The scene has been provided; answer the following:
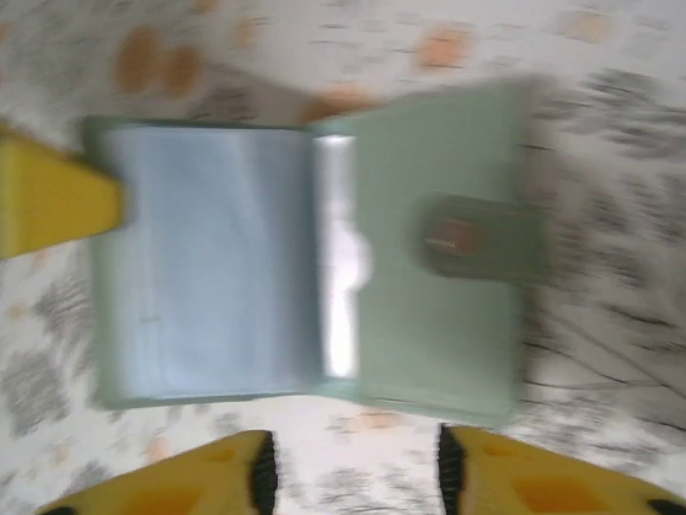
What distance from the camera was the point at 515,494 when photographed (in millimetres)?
65

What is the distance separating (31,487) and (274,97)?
0.858ft

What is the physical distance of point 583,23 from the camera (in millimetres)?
153

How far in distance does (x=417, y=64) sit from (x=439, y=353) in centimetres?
10.7

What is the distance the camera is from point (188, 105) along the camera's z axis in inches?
9.64

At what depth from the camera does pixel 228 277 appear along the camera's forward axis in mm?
170

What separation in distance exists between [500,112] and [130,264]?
0.13 metres

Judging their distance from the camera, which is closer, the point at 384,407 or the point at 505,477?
the point at 505,477

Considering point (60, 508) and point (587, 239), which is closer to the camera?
point (60, 508)

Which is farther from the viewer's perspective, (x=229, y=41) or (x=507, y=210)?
(x=229, y=41)

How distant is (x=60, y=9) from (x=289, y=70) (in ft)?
0.70

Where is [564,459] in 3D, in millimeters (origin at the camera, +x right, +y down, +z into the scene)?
(35, 31, 73)

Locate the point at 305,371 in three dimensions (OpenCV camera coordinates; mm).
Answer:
(-14, 42, 176)

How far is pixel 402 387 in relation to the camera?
6.54 inches

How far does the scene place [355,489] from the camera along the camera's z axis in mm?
173

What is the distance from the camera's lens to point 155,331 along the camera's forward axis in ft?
0.56

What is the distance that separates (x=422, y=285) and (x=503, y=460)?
9.2cm

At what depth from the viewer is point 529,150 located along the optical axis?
0.514 feet

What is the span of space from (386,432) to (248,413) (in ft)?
0.21

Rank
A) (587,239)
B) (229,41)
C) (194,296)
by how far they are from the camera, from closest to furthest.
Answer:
(587,239), (194,296), (229,41)

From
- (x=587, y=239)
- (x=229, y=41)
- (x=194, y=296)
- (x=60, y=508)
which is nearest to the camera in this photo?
(x=60, y=508)

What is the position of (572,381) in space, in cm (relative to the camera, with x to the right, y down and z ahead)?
(6.9, 3.7, 14.2)

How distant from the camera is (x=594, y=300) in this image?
0.14 meters
